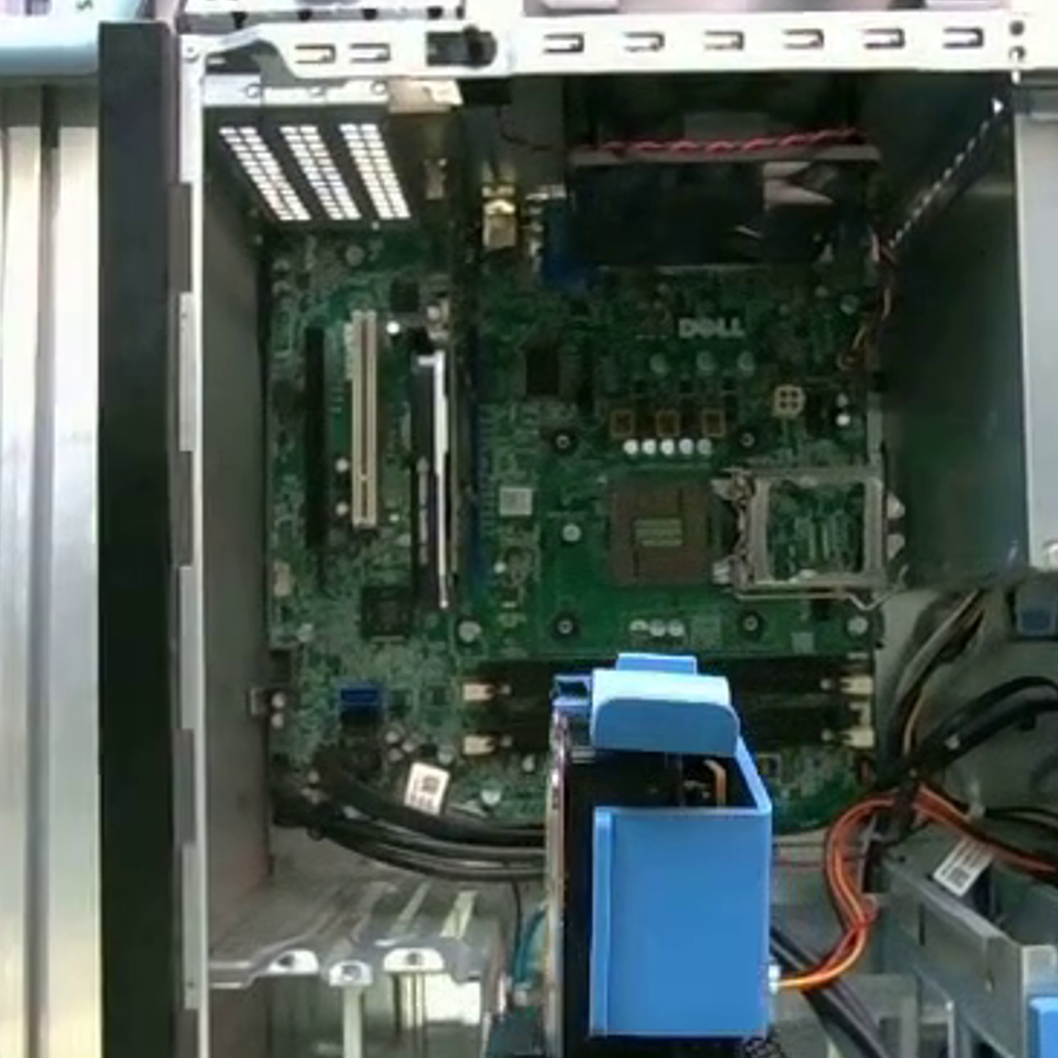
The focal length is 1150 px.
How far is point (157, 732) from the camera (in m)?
0.306
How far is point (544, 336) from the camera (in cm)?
46.8
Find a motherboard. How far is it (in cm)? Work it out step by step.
Position in the image: (550, 466)
Edge pixels: (271, 503), (889, 522)
Span in the image = √((889 − 271)² + (522 − 503)²) = 618 px
Actual span ≈ 24.5 cm
Depth = focal length × actual span / span in the image = 1150 × 24.5 / 618 = 45.6 cm
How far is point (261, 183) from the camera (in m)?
0.419
